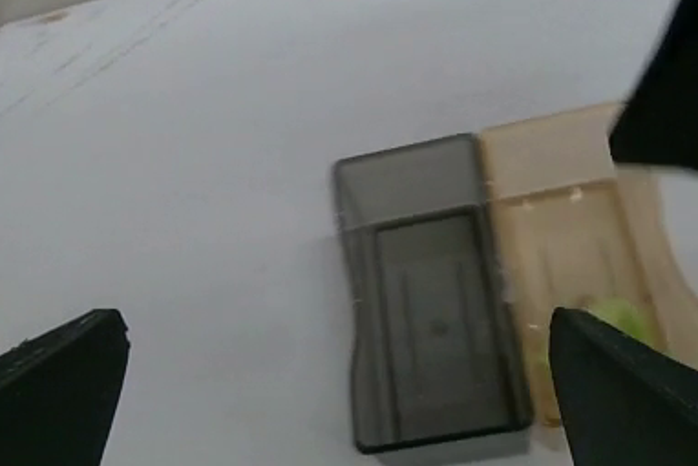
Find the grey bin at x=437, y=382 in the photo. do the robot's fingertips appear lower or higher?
higher
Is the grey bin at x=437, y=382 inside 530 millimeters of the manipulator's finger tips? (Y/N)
Y
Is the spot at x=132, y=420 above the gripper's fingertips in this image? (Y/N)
N
